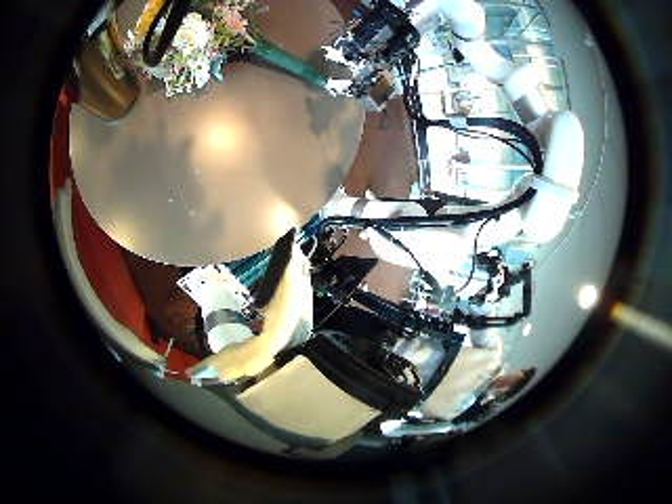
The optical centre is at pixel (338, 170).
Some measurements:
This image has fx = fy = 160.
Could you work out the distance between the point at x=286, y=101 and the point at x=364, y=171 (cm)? About 167.0 cm
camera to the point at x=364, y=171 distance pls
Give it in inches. About 76.7 in
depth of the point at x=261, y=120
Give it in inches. About 12.1 in
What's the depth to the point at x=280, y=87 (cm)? About 33.1 cm
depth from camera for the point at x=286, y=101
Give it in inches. About 13.6 in
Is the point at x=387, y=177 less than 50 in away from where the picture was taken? No
